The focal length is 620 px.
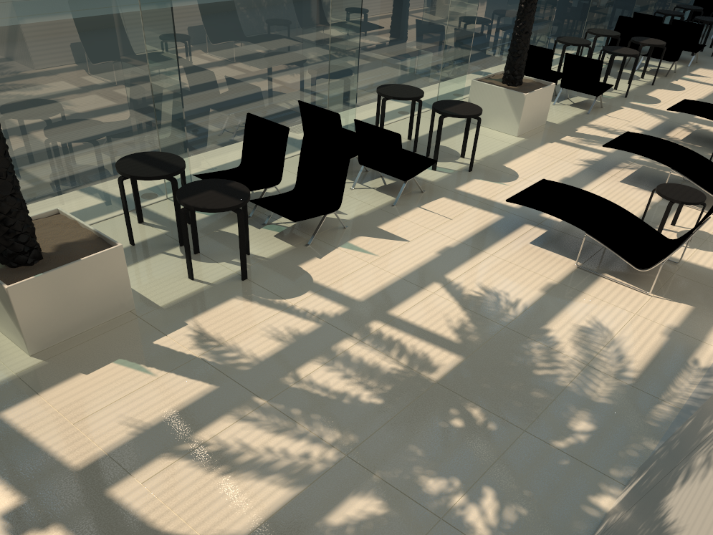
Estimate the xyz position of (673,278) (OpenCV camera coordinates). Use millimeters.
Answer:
(3419, 130, 6837)

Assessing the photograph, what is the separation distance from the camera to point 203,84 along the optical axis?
25.2 ft

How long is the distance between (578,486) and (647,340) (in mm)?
2159

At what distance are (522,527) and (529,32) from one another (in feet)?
28.2

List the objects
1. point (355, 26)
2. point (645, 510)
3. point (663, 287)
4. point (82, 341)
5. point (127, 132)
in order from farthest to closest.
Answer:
1. point (355, 26)
2. point (127, 132)
3. point (663, 287)
4. point (82, 341)
5. point (645, 510)

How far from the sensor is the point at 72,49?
639 centimetres

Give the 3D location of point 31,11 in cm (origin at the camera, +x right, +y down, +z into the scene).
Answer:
(-285, -220, 601)

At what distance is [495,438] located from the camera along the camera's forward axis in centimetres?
452

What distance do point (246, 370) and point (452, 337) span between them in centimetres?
187

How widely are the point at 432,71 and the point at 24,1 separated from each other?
6.73 m

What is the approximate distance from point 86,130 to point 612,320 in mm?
5582

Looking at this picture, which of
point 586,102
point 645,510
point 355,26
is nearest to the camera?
point 645,510

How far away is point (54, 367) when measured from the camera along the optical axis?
4.94 m

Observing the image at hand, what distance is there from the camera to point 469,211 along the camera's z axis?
8000mm

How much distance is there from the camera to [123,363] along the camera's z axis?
503 cm

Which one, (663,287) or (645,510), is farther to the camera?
(663,287)

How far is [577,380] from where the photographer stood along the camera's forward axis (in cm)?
519

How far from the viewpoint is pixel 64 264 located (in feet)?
16.9

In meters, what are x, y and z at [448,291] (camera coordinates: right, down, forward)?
(0.92, 0.25, 6.32)

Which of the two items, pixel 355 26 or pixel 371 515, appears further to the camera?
pixel 355 26

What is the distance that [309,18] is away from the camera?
8.62 m

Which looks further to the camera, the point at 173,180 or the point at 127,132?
the point at 127,132

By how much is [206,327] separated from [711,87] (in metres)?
13.1
